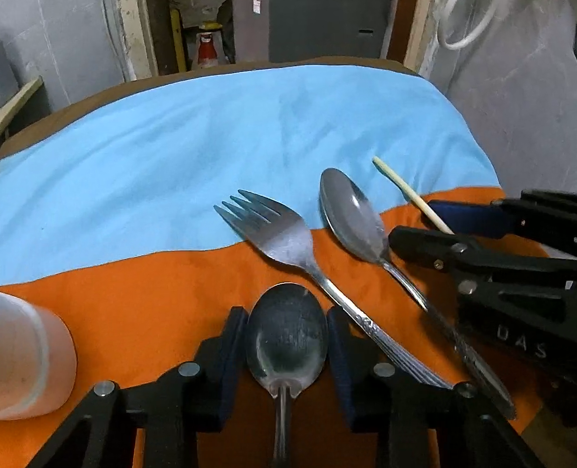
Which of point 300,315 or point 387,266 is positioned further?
point 387,266

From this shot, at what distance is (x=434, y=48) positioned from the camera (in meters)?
0.59

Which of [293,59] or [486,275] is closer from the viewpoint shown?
[486,275]

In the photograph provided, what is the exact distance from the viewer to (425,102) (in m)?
0.22

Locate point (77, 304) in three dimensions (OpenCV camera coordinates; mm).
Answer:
(-108, 35, 114)

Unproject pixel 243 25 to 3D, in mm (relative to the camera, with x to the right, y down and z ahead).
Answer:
(-183, -886, 963)

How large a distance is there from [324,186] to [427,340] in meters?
0.10

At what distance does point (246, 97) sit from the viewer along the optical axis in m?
0.19

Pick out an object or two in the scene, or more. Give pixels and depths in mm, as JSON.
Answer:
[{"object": "fork", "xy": [283, 237], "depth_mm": 135}, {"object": "pale chopstick", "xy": [411, 195], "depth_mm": 167}, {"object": "blue cloth", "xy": [189, 153], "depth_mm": 167}, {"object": "orange cloth", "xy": [143, 302], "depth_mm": 119}, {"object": "steel spoon", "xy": [286, 339], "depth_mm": 108}]

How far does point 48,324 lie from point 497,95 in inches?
35.39

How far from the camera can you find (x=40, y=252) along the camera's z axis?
0.12 meters

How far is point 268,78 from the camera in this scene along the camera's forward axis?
20.5 cm

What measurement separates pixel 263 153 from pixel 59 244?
0.14 m

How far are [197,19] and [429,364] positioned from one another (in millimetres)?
1861

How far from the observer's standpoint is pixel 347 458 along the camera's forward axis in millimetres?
86

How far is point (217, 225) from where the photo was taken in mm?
147

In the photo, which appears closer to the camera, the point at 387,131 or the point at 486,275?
the point at 486,275

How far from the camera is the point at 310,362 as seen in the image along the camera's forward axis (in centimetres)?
10.4
